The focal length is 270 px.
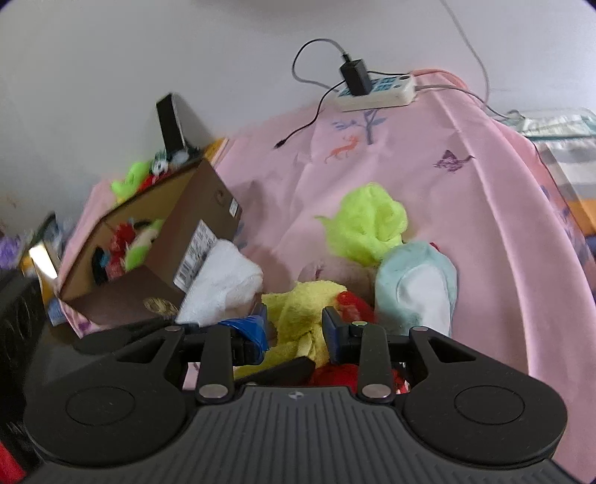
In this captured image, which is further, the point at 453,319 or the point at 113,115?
the point at 113,115

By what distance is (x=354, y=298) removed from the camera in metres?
0.166

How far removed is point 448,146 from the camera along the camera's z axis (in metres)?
0.327

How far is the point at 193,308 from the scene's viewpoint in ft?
0.800

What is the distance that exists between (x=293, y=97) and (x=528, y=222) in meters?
0.576

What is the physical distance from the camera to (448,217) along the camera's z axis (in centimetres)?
25.8

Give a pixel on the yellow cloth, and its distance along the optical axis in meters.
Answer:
(298, 309), 0.157 meters

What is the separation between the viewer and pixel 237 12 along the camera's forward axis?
0.447 meters

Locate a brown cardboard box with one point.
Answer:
[156, 238]

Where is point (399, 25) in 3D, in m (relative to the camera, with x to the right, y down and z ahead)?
(0.220, -0.469, 0.432)

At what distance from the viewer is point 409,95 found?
43.2cm

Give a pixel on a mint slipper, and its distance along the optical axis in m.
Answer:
[417,286], 0.184 m

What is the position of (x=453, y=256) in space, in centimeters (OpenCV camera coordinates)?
(14.5, 1.3, 23.0)

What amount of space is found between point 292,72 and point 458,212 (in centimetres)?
50.9

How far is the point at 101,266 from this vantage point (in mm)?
397

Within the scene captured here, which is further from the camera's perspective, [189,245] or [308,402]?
[189,245]

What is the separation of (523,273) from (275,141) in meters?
0.519

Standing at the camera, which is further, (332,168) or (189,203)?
(332,168)

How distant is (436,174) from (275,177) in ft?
0.849

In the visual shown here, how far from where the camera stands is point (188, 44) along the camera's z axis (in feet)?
1.669
